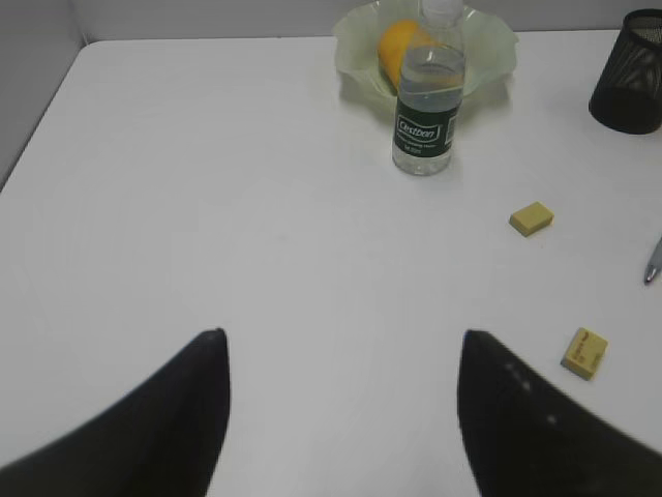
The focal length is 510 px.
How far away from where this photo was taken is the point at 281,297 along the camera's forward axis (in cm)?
41.2

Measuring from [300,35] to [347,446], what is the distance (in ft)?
1.754

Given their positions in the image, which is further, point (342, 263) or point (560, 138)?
point (560, 138)

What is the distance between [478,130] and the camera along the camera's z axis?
0.550m

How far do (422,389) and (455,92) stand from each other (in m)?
0.251

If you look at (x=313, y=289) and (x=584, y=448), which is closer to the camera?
(x=584, y=448)

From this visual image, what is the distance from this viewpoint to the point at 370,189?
492 mm

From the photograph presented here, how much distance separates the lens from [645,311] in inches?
15.78

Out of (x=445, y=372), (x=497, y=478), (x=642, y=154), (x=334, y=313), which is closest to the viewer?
(x=497, y=478)

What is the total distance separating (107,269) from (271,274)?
0.139 metres

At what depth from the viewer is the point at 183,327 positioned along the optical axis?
39.5cm

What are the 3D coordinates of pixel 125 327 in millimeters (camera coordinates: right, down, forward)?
(-158, 75, 395)

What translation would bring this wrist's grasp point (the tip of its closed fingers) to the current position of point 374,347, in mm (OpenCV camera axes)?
(31, 56, 262)

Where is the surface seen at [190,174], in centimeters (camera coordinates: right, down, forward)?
(-14.0, -5.6, 50.9)

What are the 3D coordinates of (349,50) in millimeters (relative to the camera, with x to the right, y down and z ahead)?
(21, -208, 589)

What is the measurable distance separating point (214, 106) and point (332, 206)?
0.209 m

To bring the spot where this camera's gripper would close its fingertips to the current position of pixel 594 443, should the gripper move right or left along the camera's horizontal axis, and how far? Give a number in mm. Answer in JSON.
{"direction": "right", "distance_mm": 35}

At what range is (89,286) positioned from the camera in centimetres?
42.1

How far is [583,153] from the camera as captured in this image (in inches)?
20.61

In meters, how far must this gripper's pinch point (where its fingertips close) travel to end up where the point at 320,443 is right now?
0.242

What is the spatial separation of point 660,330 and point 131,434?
1.385 ft

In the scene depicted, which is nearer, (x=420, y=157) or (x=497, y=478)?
(x=497, y=478)

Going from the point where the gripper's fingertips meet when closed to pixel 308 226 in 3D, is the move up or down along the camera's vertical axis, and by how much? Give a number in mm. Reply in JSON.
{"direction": "up", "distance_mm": 36}

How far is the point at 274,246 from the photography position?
1.464 feet

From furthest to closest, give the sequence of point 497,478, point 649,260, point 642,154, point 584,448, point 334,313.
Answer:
point 642,154 → point 649,260 → point 334,313 → point 497,478 → point 584,448

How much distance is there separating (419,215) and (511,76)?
265mm

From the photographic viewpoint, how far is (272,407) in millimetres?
353
